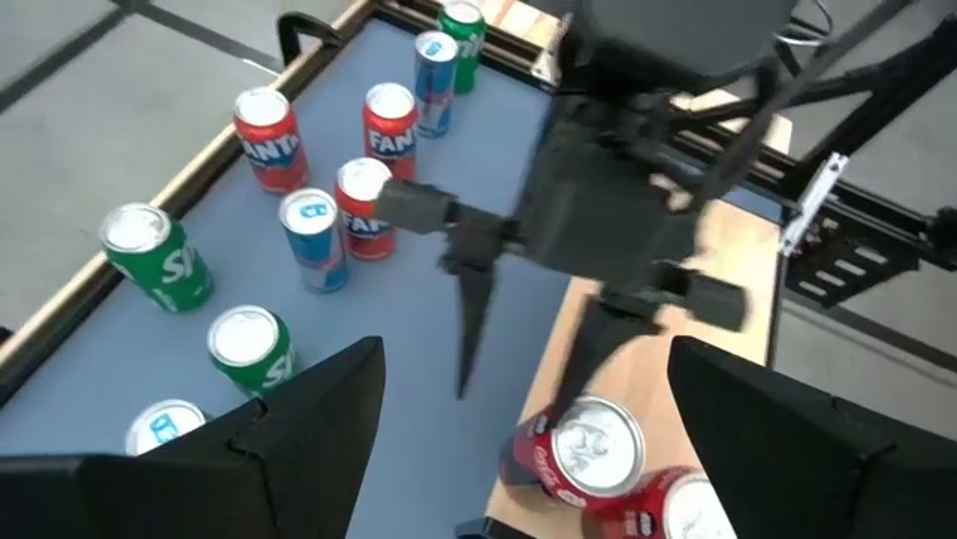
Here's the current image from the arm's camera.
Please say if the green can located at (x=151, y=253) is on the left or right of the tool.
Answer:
left
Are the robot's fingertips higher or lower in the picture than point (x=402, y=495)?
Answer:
higher
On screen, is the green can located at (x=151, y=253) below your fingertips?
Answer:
no
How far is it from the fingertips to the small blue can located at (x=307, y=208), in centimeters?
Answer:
about 40.7 centimeters
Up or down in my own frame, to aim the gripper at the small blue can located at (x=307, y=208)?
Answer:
down
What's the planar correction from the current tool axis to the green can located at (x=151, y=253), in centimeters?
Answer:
left: 31.2 centimeters, down: 7.6 centimeters
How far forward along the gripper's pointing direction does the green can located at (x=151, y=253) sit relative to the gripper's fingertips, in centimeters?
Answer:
about 31.6 centimeters
